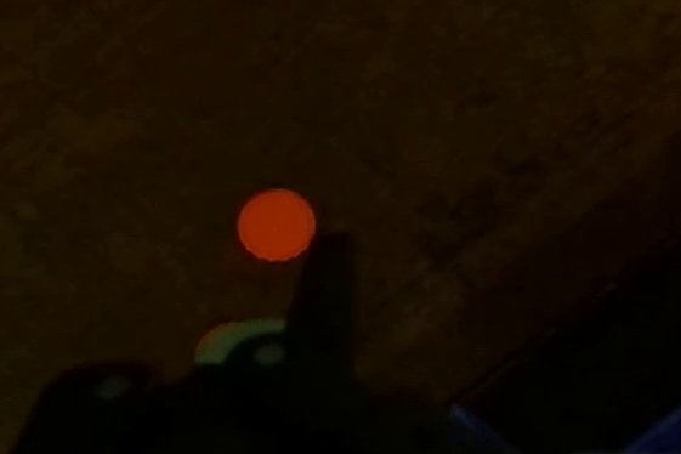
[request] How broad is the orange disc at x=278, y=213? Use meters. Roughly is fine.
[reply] The orange disc at x=278, y=213 is approximately 0.03 m in width.
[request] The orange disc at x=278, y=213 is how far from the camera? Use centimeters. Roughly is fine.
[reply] The distance between the lens and the orange disc at x=278, y=213 is 37 cm.
